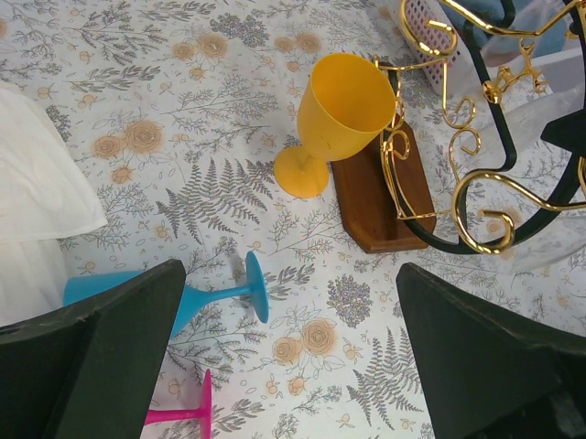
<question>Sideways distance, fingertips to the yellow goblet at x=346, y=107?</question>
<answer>Right by 5.8 cm</answer>
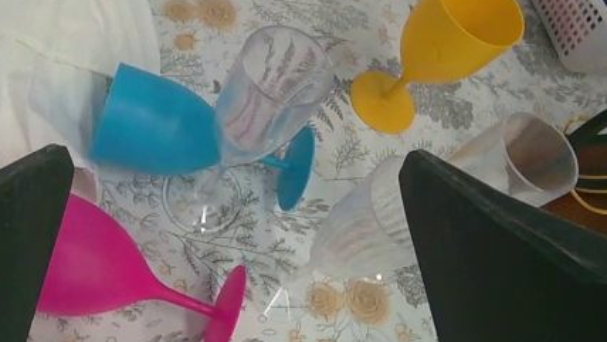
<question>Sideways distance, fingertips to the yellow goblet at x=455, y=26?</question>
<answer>Right by 17.0 cm</answer>
